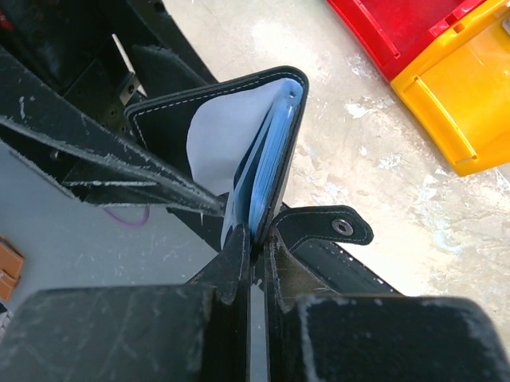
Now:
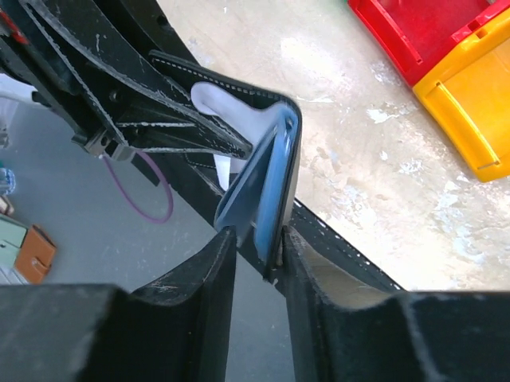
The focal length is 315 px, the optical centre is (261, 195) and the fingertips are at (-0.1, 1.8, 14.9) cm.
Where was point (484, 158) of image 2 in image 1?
[461, 152]
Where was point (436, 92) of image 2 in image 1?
[414, 87]
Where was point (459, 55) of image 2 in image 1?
[437, 49]
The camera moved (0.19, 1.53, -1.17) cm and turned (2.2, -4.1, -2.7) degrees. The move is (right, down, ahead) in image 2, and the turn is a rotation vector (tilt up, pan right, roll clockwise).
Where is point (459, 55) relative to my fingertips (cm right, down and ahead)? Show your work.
Same point in image 1: (437, 49)
Lens distortion: small
With the camera's turn undone = (437, 49) rotated by (-2.2, 4.1, 2.7) degrees = (471, 66)
Parallax in x = 471 − 459 = 12 px
Pixels from centre = 471 − 261 = 210 px
Depth = (focal length × move right − pixels from centre × move ahead) / parallax = (315 × 0.19 − 210 × (-1.17)) / 12 = (59.85 − (-245.7)) / 12 = 305.55 / 12 = 25.5 cm
Right of the camera ≈ 16.3 cm
Down from the camera ≈ -11.6 cm
Offset = (right, down, depth) − fingertips = (16.3, -11.6, 25.5) − (-0.1, 1.8, 14.9) = (16.4, -13.4, 10.6) cm
Between the fingers? no
